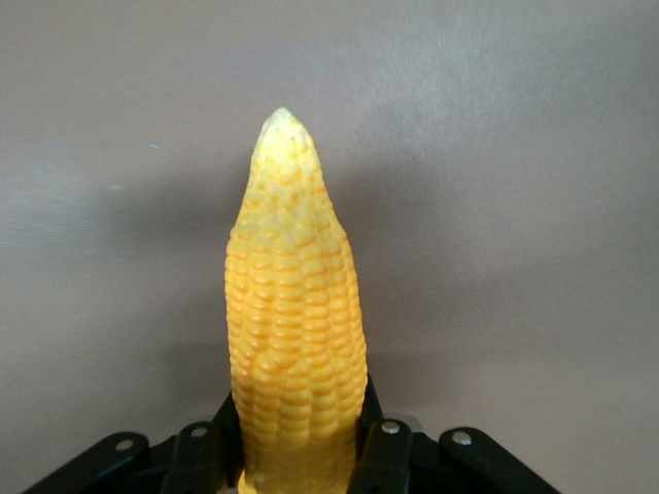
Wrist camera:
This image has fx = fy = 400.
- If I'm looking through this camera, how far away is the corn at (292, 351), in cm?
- 11.7 centimetres
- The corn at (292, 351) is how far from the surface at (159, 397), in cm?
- 10.5 centimetres
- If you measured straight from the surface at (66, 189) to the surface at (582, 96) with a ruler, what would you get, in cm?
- 20.6 centimetres
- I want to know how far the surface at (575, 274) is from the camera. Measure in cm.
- 16.6 centimetres
